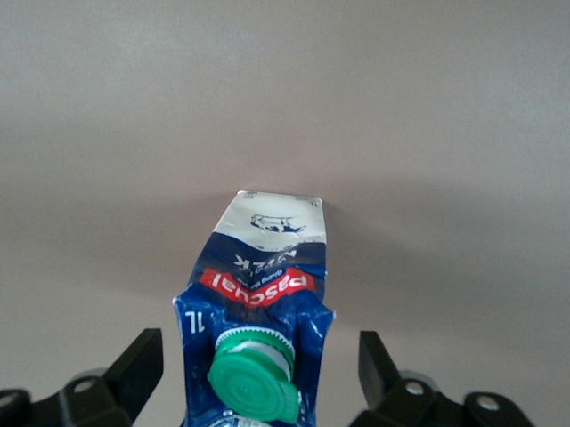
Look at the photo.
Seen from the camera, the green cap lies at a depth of 121 mm.
